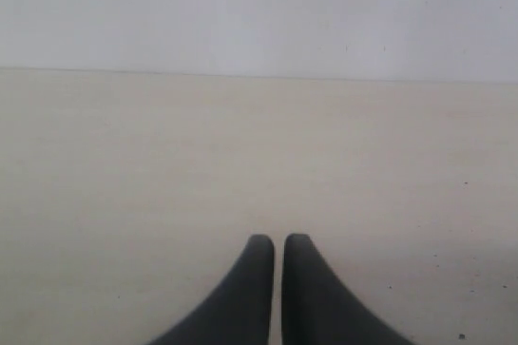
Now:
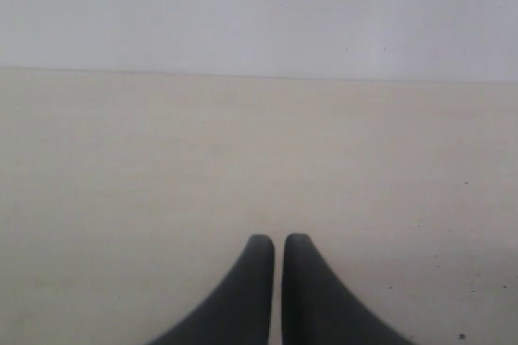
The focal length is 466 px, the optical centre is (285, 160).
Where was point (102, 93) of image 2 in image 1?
[102, 94]
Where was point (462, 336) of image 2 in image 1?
[462, 336]
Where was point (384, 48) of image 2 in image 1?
[384, 49]
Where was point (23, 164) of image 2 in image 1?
[23, 165]
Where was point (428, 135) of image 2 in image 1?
[428, 135]
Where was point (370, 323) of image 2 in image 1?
on the gripper
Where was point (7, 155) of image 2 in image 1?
[7, 155]
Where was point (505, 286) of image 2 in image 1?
[504, 286]
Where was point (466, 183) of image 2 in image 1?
[466, 184]
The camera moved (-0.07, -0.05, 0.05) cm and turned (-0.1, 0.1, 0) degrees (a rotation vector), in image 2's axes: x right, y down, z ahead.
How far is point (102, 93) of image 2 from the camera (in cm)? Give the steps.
In image 1: (102, 94)
Lens distortion: small
Corrected for the turn = (102, 94) rotated by (0.1, -0.1, 0) degrees = (101, 93)
Disparity in x = 101 - 102 = -1 px, too small to triangulate
Depth by eye ≈ 63.0 cm
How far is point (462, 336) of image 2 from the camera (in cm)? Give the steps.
In image 1: (462, 336)
Lens distortion: small
Corrected for the turn = (462, 336) rotated by (0.1, -0.1, 0) degrees = (461, 335)
Disparity in x = 461 - 462 = -1 px, too small to triangulate
Depth by eye ≈ 32.8 cm
